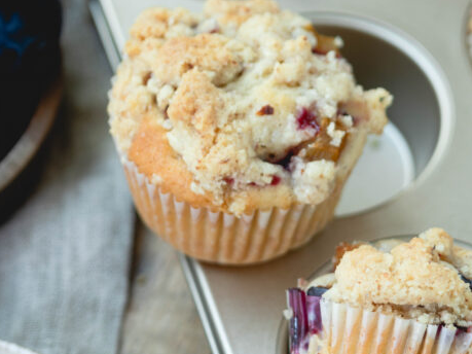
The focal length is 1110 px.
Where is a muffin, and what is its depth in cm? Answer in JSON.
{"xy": [237, 128], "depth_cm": 25.8}
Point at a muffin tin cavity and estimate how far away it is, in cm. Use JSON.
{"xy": [404, 113], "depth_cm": 35.1}
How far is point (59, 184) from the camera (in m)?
0.333
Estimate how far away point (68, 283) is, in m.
0.317
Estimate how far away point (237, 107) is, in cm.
26.2
